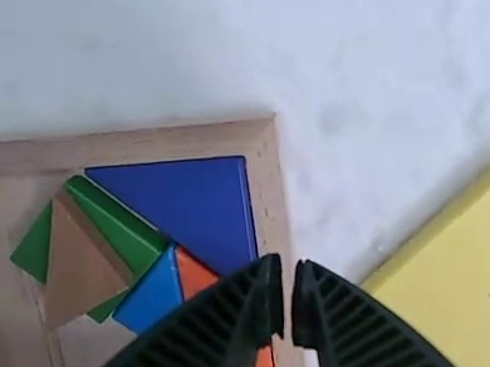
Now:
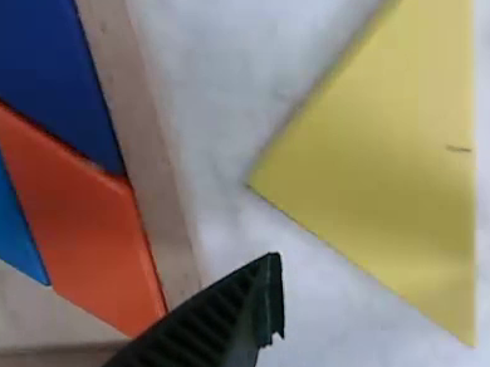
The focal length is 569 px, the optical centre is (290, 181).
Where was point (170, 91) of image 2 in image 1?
[302, 246]
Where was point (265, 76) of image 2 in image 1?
[370, 240]
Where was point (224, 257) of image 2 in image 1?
hidden
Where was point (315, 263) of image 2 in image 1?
hidden
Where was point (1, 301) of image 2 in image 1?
out of view
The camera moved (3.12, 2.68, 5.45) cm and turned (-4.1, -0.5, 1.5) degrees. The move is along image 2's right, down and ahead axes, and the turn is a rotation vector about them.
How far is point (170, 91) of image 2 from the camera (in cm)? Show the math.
In image 1: (302, 246)
Lens distortion: small
Without the rotation = (302, 246) rotated by (4.1, 0.5, -1.5) degrees = (308, 205)
Parallax in x = 308 − 170 = 138 px
Pixels from centre = 308 − 290 = 18 px
Depth = (focal length × move right − pixels from centre × move ahead) ÷ parallax = (569 × 3.12 − 18 × 5.45) ÷ 138 = (1775.28 − 98.1) ÷ 138 = 1677.18 ÷ 138 = 12.2 cm
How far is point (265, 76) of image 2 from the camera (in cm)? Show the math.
In image 1: (370, 240)
Lens distortion: small
Without the rotation = (370, 240) rotated by (4.1, 0.5, -1.5) degrees = (376, 197)
Parallax in y = 197 − 76 = 121 px
Pixels from centre = 197 − 181 = 16 px
Depth = (focal length × move down − pixels from centre × move ahead) ÷ parallax = (569 × 2.68 − 16 × 5.45) ÷ 121 = (1524.92 − 87.2) ÷ 121 = 1437.72 ÷ 121 = 11.9 cm
